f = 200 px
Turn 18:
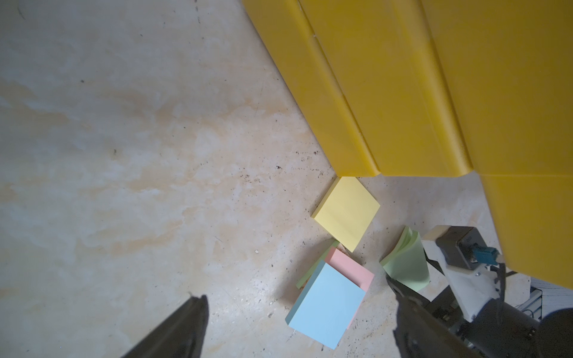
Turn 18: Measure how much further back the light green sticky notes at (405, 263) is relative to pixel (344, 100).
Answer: About 4.7 in
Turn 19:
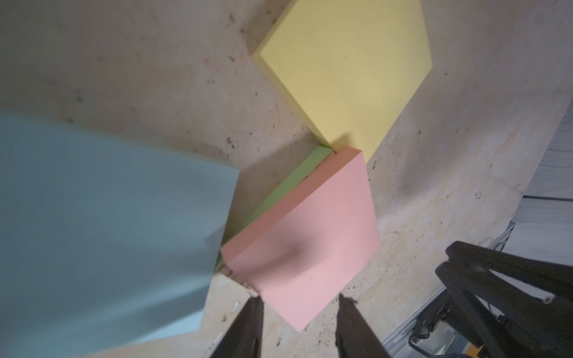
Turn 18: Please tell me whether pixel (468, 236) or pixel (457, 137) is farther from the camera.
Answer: Pixel (468, 236)
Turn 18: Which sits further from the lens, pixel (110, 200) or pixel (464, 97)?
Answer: Pixel (110, 200)
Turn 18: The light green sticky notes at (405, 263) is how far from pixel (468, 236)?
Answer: About 4.7 in
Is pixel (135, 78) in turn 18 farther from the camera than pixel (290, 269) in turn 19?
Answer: Yep
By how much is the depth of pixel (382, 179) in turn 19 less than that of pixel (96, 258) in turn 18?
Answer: 1.2 in
